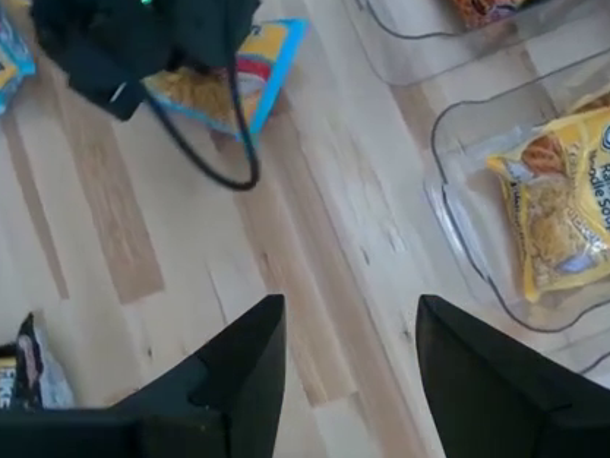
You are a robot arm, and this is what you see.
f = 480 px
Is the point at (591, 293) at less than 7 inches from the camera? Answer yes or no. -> No.
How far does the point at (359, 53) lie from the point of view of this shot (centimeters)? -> Around 45.7 centimeters.
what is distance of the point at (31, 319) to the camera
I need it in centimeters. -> It's about 38.2 centimeters away.
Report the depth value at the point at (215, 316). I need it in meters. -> Depth: 0.430 meters.
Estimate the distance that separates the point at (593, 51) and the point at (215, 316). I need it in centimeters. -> Approximately 43.0 centimeters.
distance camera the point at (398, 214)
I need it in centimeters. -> Maybe 43.2 centimeters.
